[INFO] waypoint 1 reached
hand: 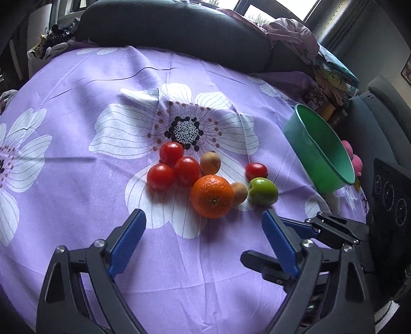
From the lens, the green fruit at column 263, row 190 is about 0.175 m away.
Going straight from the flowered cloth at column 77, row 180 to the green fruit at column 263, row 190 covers 0.194 m.
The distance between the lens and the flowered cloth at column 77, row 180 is 0.104 m.
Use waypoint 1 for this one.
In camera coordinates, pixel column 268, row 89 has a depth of 0.447 m.
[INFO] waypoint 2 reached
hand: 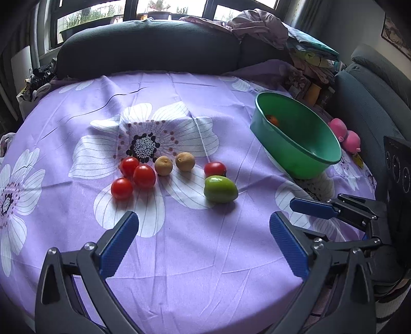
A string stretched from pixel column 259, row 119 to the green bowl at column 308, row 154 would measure 0.098 m.
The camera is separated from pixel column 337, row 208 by 0.122 m.
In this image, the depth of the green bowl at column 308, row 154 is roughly 0.186 m.
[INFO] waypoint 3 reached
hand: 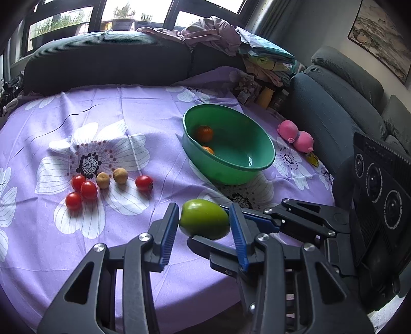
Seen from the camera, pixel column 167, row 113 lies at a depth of 0.404 m.
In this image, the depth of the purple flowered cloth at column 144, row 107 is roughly 0.392 m.
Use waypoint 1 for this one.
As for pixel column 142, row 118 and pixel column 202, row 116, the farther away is pixel column 202, row 116.
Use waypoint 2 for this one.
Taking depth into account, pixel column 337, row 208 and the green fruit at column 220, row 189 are 0.142 m apart.
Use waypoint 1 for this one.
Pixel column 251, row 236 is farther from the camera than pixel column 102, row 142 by 0.032 m.
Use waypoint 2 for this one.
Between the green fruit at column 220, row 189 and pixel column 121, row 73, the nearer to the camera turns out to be the green fruit at column 220, row 189.
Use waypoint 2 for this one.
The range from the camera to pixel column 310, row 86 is 0.580 m.
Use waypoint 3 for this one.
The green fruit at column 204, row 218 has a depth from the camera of 0.108 m.
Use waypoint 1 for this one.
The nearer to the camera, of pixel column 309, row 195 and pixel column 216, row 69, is pixel column 309, row 195.
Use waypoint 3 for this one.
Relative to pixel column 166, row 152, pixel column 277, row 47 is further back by 0.260 m.
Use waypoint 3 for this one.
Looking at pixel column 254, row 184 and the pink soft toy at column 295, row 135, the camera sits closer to pixel column 254, row 184.
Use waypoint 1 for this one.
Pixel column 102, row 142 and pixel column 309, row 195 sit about 0.271 m from each other.
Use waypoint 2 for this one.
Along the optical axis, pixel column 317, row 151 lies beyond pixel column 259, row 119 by 0.055 m.
